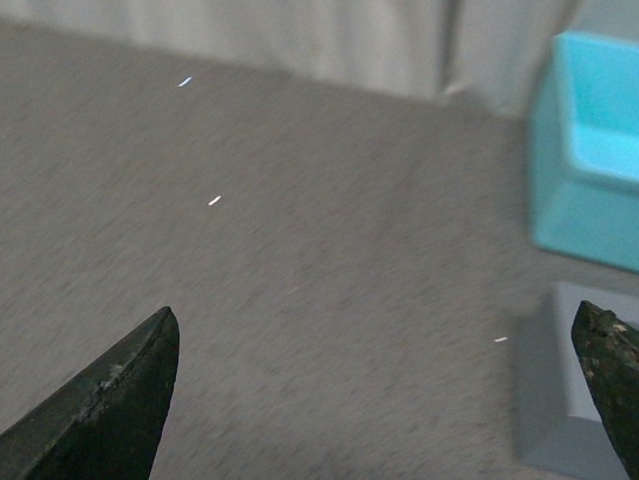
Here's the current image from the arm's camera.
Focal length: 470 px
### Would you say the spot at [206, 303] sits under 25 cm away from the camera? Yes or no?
no

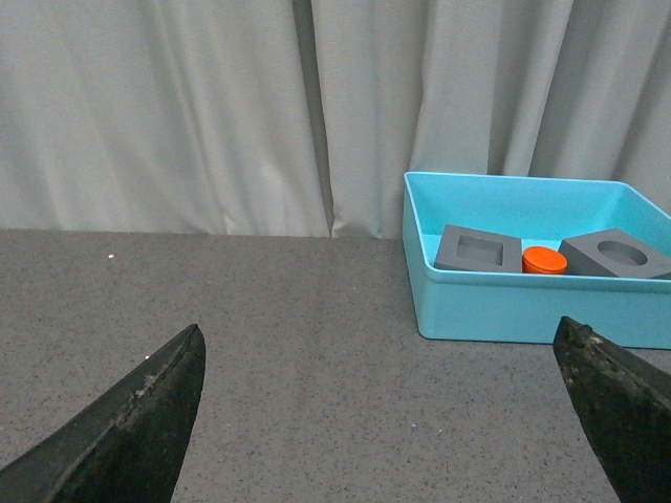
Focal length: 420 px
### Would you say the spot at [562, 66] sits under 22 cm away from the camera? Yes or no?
no

